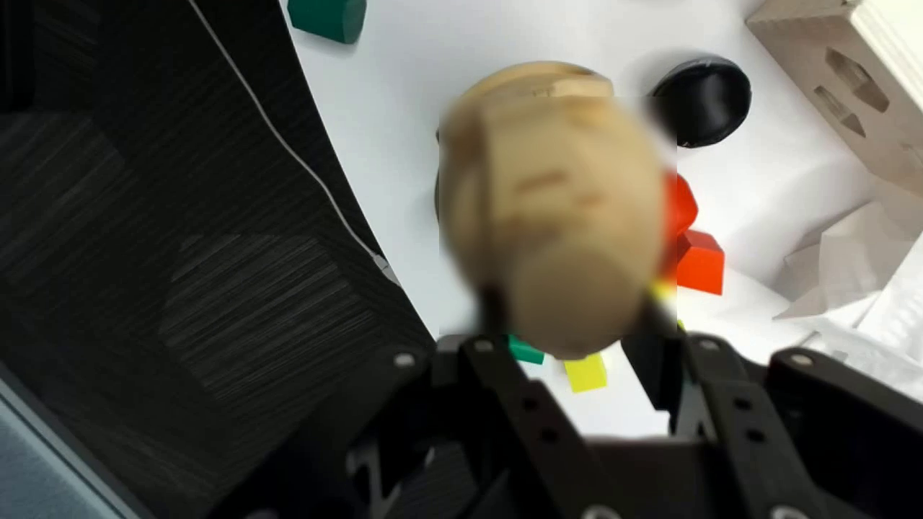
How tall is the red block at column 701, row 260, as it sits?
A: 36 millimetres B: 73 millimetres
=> A
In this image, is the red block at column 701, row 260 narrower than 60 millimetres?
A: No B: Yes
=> B
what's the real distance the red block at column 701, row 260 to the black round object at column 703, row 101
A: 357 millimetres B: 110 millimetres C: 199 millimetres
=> B
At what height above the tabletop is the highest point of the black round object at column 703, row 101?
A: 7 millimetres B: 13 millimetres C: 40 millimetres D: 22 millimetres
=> C
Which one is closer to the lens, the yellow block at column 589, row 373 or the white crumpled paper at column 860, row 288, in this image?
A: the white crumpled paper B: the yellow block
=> A
